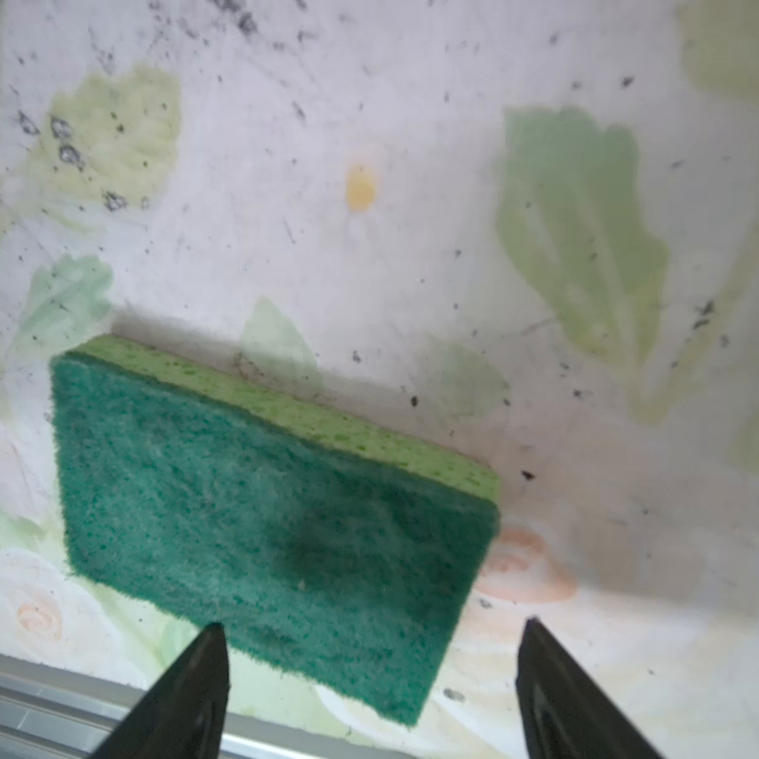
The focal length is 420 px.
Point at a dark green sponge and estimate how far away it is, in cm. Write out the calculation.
Position in the image: (262, 513)
Edge pixels: (54, 429), (464, 604)
Apparent size = sqrt((464 - 54)**2 + (604 - 429)**2) = 446 px
Actual size ~ 11.5 cm
Distance = focal length * actual size / apparent size = 420 * 11.5 / 446 = 10.8 cm
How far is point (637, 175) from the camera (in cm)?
8.0
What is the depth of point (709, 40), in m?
0.071
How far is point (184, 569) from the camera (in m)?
0.120
